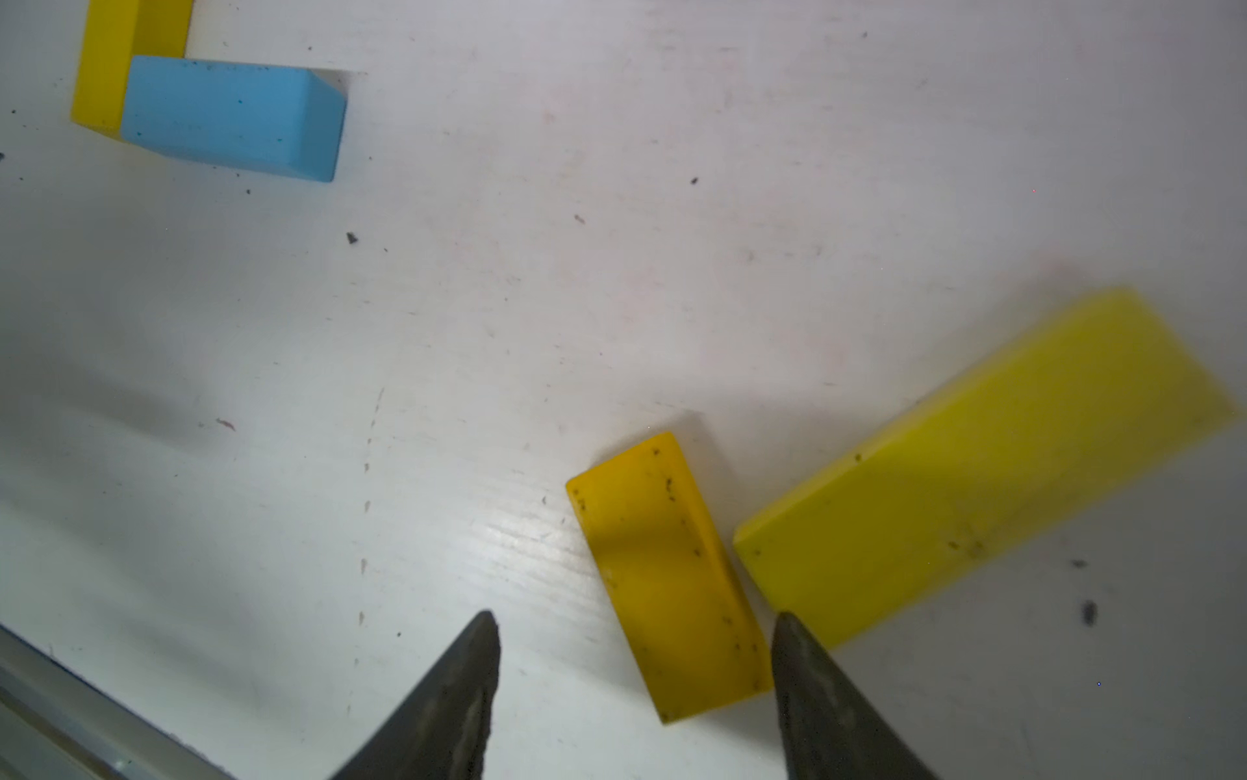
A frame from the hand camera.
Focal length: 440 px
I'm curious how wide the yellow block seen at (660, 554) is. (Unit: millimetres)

30 millimetres

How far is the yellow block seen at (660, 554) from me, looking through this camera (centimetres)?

10.4 centimetres

